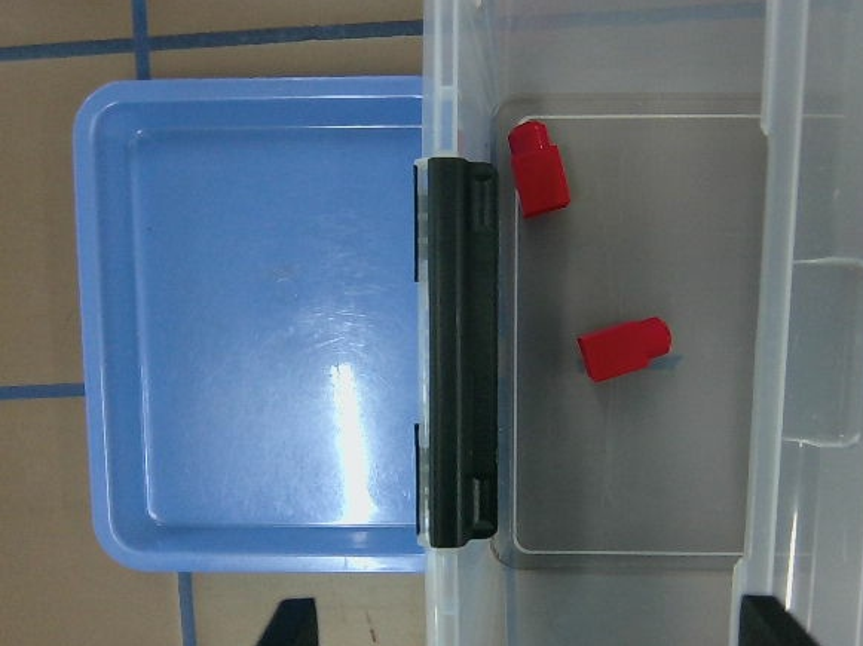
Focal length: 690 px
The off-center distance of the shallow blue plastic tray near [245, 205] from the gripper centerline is 0.176 m left.
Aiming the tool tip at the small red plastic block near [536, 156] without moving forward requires 0.024 m right and 0.154 m up.
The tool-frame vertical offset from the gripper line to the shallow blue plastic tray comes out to 0.128 m up.
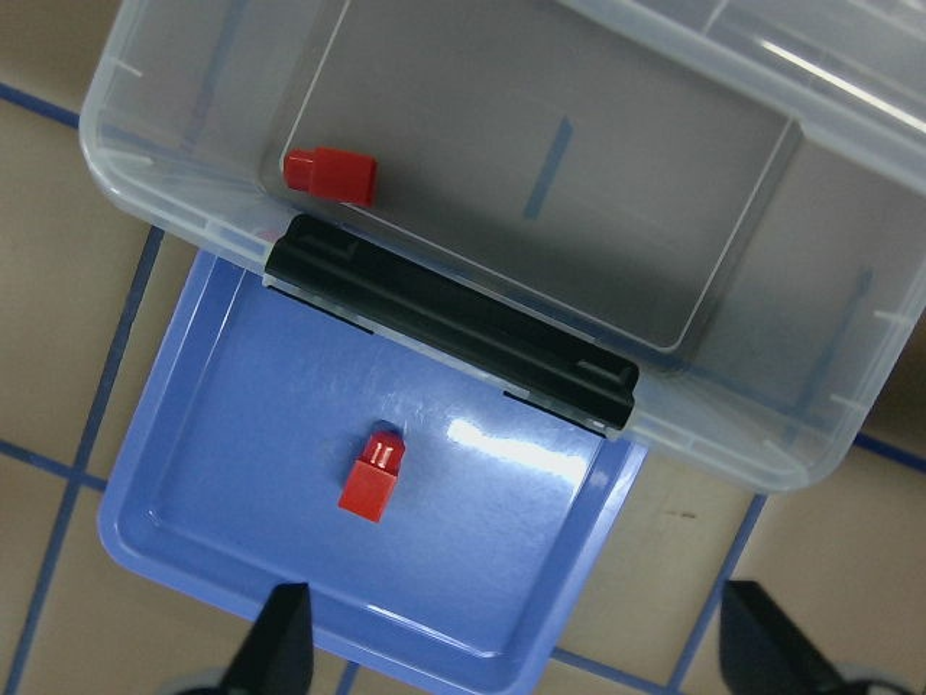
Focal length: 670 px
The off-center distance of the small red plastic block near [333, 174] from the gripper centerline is 0.097 m left.
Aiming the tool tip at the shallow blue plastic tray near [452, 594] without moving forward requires 0.024 m left and 0.161 m down.
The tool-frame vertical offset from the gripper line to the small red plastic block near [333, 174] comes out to 0.141 m up.
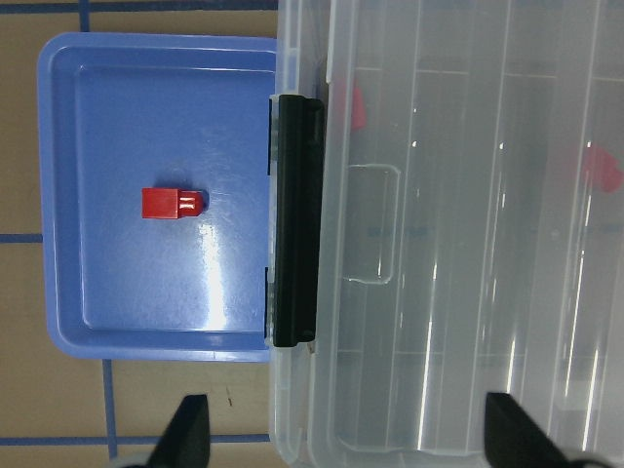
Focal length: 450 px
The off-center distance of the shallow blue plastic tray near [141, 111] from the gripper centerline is 0.194 m left.
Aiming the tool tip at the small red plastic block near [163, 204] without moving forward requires 0.164 m left and 0.058 m up.
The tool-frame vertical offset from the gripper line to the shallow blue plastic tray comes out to 0.154 m up.
